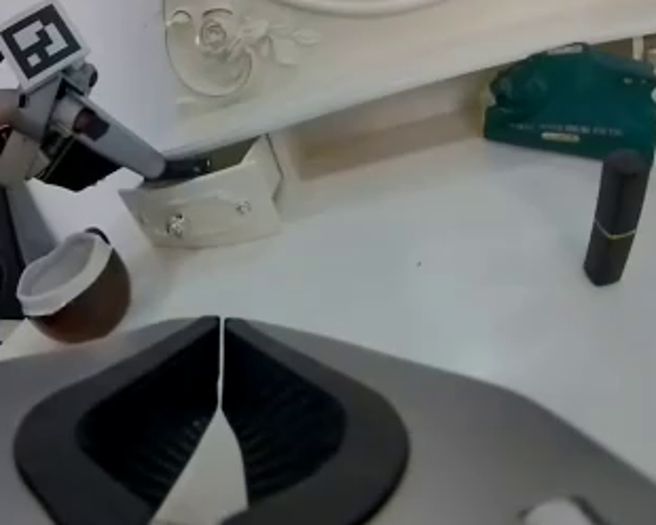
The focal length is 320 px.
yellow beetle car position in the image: No yellow beetle car in this image.
